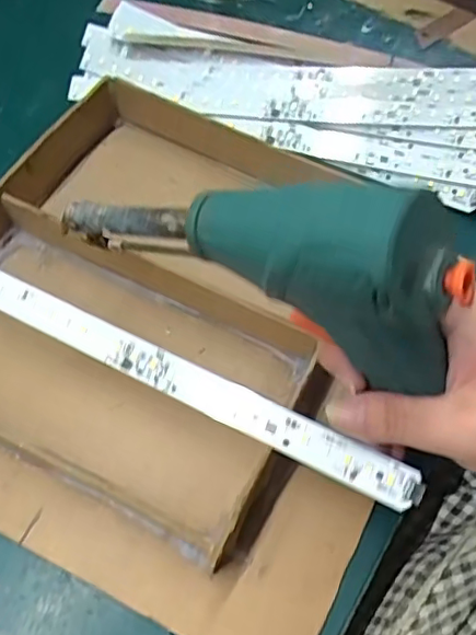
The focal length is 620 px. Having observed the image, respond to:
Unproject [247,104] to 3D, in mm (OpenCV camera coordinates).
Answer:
(7, -144, 422)

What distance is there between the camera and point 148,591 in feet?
0.903

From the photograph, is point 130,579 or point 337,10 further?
point 337,10

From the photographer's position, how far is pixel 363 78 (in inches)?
16.74

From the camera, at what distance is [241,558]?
28.3 centimetres

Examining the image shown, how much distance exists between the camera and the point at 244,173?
1.294 feet

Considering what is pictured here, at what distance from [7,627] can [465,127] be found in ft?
1.240

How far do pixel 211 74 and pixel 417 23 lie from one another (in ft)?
0.587

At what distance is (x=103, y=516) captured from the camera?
29.0cm

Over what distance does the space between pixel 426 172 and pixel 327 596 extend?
262mm

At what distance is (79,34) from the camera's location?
1.515ft

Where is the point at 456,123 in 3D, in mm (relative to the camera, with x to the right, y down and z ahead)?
(141, -125, 395)

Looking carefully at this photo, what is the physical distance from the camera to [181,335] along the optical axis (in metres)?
0.342

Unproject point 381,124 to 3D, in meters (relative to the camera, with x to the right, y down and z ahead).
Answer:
(0.094, -0.127, 0.405)

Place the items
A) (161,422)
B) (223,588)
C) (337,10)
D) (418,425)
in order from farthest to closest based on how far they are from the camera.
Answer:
1. (337,10)
2. (161,422)
3. (223,588)
4. (418,425)

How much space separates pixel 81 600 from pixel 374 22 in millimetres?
456

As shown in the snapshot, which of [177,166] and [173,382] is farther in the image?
[177,166]

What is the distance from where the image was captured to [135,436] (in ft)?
1.002

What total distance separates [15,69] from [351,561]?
398mm

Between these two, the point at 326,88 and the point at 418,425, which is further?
the point at 326,88

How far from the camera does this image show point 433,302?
0.191 m

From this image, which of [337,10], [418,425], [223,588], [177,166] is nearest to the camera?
[418,425]

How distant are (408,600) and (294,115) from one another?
0.302m
